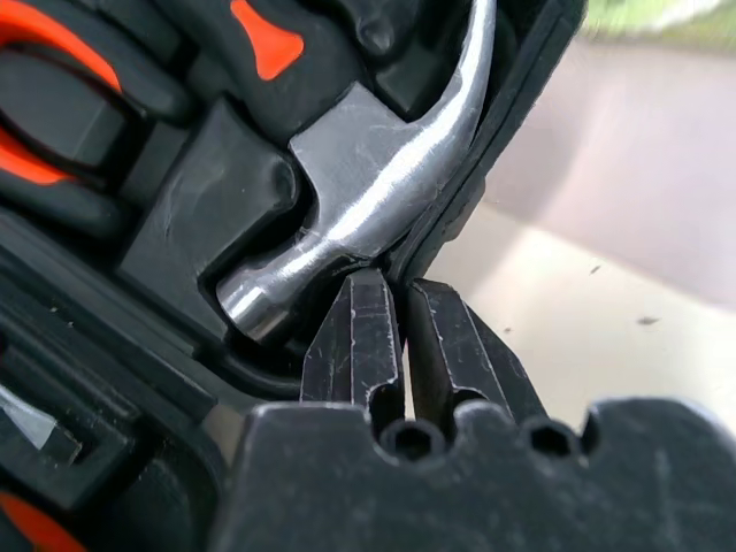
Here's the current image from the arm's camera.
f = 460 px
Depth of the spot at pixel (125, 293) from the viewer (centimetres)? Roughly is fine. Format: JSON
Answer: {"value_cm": 10}
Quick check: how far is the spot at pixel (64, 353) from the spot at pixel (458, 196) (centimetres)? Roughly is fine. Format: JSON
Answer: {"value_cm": 9}
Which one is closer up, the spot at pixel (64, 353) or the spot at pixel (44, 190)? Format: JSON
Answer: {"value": "spot at pixel (64, 353)"}
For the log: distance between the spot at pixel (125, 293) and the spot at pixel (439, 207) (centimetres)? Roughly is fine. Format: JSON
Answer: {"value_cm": 7}
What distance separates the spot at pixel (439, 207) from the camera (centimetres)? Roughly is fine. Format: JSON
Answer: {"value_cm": 9}
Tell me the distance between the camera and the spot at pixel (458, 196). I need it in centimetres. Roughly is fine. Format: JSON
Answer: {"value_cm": 9}
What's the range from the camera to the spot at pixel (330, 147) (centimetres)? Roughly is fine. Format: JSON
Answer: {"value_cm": 9}
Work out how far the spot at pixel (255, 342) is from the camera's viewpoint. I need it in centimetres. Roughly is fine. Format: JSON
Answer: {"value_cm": 10}
